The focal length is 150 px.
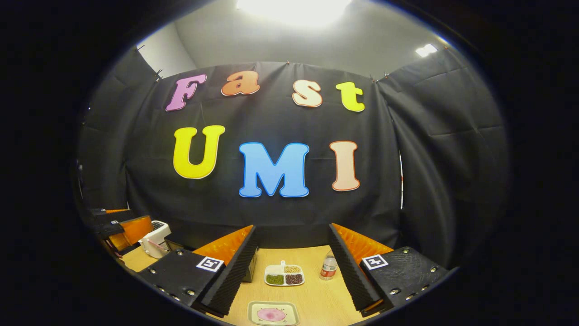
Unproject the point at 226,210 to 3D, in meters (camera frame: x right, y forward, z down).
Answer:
(-0.309, 0.627, 0.244)

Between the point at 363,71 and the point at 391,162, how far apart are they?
853 mm

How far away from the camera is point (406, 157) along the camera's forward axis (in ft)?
2.103

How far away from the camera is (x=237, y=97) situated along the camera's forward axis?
0.648 metres

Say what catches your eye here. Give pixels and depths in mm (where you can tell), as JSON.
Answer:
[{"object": "small bottle", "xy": [329, 267], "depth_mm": 371}, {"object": "small square tray", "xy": [272, 314]}]

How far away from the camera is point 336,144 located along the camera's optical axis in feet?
2.292

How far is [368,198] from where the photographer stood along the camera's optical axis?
706mm

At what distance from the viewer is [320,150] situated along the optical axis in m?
0.689

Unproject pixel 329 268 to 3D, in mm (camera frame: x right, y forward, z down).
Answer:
(136, 371, 401)

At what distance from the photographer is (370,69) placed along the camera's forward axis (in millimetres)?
816

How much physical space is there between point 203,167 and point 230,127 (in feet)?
0.841

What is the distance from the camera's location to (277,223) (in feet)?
2.150

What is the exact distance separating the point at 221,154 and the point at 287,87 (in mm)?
536

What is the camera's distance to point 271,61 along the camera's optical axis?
748mm

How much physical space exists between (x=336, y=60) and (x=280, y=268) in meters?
1.538
